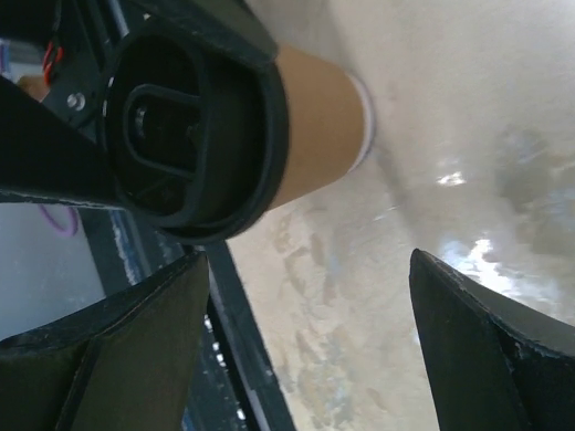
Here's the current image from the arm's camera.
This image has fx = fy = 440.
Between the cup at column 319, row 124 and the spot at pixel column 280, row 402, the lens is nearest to the cup at column 319, row 124.
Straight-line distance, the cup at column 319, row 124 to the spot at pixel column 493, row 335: 4.2 inches.
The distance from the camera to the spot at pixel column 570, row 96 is 6.6 inches.
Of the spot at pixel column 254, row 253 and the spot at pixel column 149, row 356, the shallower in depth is the spot at pixel column 149, row 356.
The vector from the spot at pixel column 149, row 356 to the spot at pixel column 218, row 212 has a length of 2.4 inches.
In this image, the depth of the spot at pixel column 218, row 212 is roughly 5.9 inches.
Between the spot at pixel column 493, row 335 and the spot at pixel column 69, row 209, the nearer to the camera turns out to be the spot at pixel column 493, row 335.
